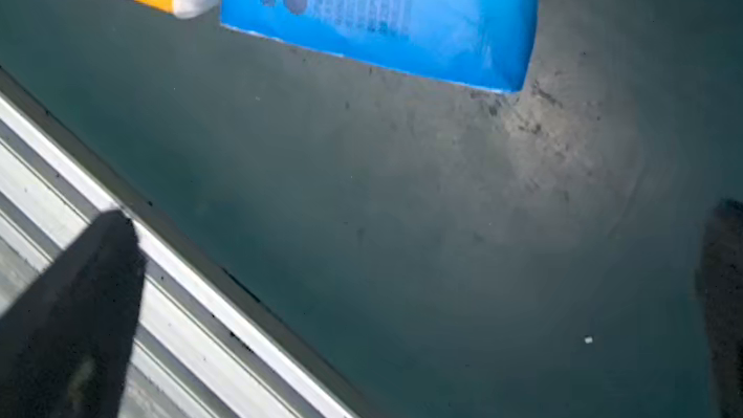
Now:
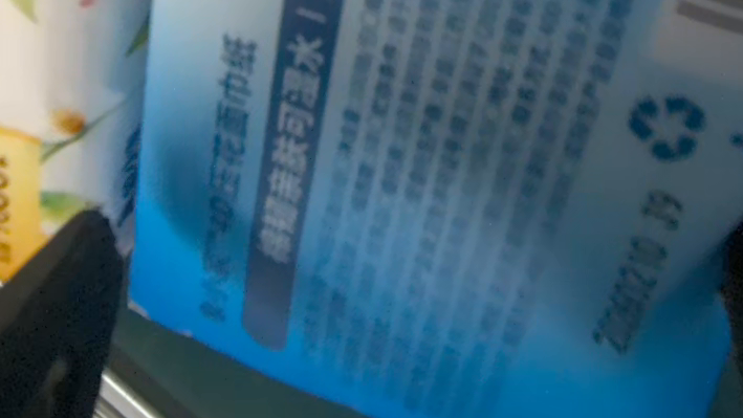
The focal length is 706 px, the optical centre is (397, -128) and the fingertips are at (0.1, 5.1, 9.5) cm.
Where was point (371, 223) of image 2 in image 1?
out of view
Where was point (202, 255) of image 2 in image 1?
out of view
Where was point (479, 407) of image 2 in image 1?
[405, 7]
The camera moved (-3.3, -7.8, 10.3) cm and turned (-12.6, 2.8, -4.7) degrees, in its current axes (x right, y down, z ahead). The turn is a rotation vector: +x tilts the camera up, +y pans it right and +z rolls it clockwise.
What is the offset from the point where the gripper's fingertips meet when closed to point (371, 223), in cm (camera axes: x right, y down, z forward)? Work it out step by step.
Same point in image 1: out of view, so can't triangulate
Depth by eye ~ 9.3 cm
Right of the camera ~ -0.3 cm
Down from the camera ~ 4.3 cm
Offset = (right, down, depth) - fingertips = (-0.3, 4.3, 9.3) - (0.1, 5.1, 9.5) = (-0.4, -0.8, -0.2) cm
Between the fingers? yes
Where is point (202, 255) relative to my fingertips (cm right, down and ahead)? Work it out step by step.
Same point in image 1: out of view, so can't triangulate
Depth by eye ~ 10.2 cm
Right of the camera ~ -2.8 cm
Down from the camera ~ 5.2 cm
Offset = (right, down, depth) - fingertips = (-2.8, 5.2, 10.2) - (0.1, 5.1, 9.5) = (-2.9, 0.1, 0.7) cm
Between the fingers? maybe
